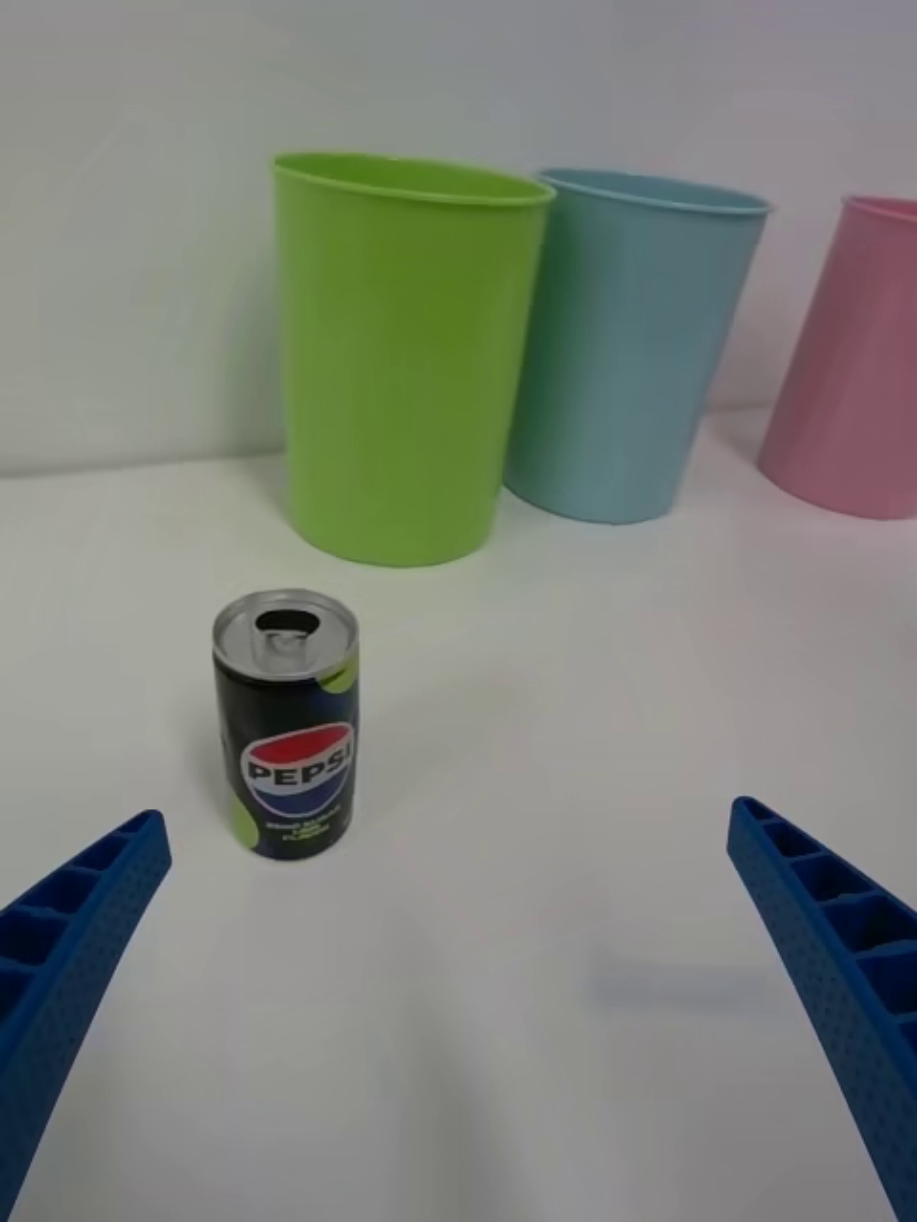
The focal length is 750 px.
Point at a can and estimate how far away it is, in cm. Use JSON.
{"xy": [287, 724], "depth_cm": 26.3}
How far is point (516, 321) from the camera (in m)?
0.435
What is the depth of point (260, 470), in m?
0.586
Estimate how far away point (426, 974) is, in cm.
27.3
